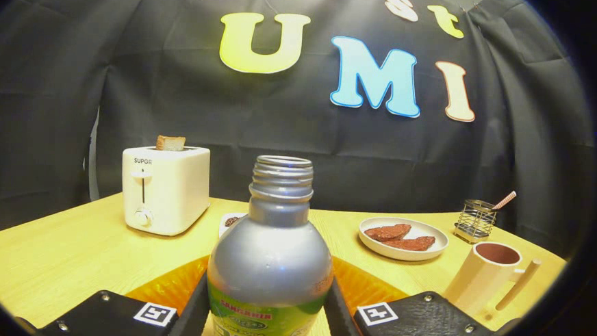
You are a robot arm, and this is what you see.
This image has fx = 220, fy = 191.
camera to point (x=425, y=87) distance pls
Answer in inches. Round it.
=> 27 in
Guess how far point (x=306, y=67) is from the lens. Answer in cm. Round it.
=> 64 cm
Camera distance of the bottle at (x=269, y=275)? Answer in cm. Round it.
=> 8 cm
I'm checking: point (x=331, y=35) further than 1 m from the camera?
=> no
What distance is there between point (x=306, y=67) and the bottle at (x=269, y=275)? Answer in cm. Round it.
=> 69 cm
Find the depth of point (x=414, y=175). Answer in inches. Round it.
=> 28 in
